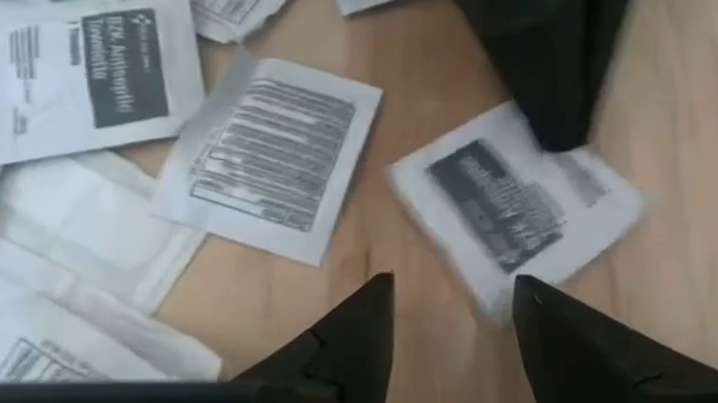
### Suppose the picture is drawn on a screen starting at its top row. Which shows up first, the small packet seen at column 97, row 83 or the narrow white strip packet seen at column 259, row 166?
the small packet

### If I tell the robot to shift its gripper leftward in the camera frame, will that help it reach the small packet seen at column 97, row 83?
yes

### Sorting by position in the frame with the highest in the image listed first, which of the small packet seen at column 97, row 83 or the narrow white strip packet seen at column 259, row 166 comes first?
the small packet

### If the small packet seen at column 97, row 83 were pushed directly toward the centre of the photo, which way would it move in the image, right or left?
right

